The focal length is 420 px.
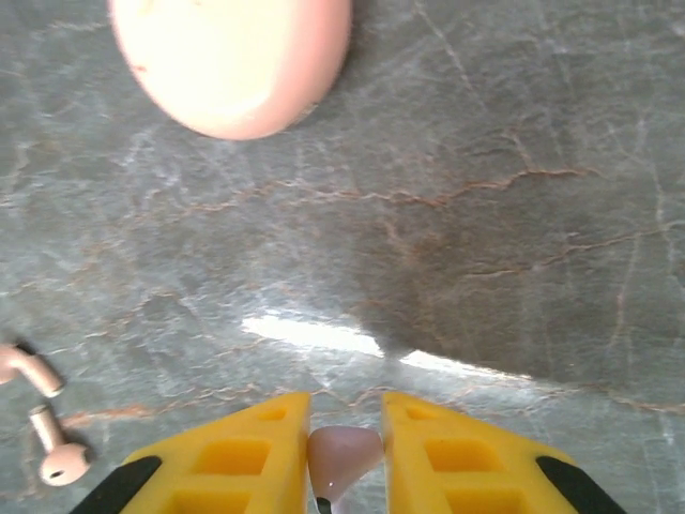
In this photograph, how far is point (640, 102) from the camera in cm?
7.6

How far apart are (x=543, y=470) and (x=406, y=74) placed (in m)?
0.076

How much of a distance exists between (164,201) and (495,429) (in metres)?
0.101

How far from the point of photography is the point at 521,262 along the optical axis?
0.303ft

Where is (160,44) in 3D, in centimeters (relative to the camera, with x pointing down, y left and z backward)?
(-4.1, 3.6, -8.1)

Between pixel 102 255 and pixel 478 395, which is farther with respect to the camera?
pixel 102 255

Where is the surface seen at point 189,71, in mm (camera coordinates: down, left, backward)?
(-36, 31, -81)

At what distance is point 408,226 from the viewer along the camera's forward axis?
9.8cm

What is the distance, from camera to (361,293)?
0.353ft

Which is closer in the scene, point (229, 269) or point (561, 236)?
point (561, 236)

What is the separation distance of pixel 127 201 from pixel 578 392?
5.15 inches

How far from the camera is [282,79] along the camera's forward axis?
7.8cm

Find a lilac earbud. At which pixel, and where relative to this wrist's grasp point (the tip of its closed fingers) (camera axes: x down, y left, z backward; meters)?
[346,456], offset (0.008, 0.000, 0.005)

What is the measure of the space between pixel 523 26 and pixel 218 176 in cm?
7.8

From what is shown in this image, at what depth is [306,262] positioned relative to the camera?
0.110 meters

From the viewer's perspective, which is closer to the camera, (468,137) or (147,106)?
(468,137)

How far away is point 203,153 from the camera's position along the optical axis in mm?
109

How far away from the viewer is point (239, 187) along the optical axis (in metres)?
0.109
